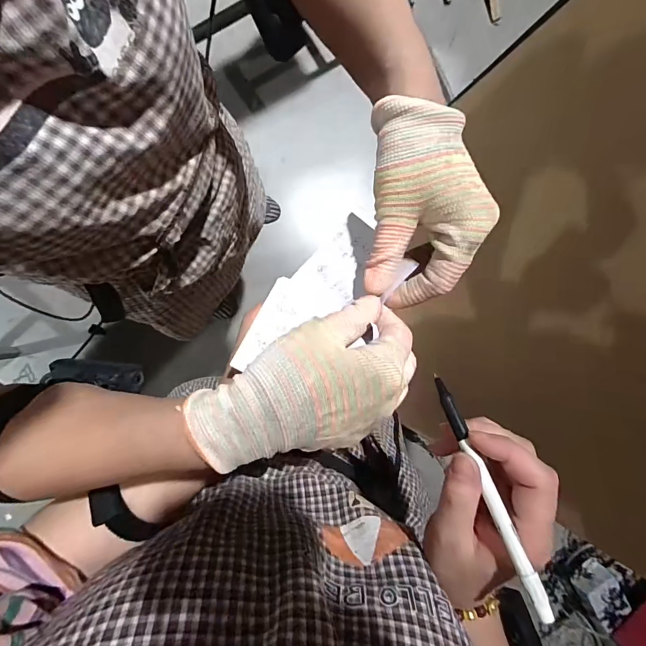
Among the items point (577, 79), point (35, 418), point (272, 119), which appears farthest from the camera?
point (272, 119)

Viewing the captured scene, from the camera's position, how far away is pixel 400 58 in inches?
9.00

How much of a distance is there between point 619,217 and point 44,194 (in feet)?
2.574

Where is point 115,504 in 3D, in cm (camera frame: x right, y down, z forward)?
(-15.7, 13.7, 28.5)

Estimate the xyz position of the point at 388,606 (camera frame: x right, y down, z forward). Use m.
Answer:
(0.037, 0.161, 0.214)

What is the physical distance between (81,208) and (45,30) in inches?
4.47

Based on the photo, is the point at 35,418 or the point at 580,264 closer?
the point at 35,418

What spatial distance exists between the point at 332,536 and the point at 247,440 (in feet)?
0.433

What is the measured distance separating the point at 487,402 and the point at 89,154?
1.011 m

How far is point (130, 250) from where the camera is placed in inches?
15.43

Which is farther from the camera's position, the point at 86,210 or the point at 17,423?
the point at 86,210

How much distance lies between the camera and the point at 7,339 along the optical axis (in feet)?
4.243

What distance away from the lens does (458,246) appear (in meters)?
0.228

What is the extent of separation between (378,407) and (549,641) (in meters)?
2.039

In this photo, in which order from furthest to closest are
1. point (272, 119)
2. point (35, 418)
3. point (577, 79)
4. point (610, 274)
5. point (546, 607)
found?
point (272, 119) > point (577, 79) > point (610, 274) > point (35, 418) > point (546, 607)

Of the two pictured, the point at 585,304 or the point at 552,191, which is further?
the point at 552,191

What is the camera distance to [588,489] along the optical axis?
2.483ft

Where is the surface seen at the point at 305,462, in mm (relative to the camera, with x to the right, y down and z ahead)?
(-16, 130, 351)

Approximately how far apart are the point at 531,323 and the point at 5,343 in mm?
1616

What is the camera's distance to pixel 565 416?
787 millimetres

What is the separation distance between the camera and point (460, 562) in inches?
9.02

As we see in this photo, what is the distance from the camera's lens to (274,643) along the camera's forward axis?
0.553 feet

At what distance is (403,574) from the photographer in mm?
235
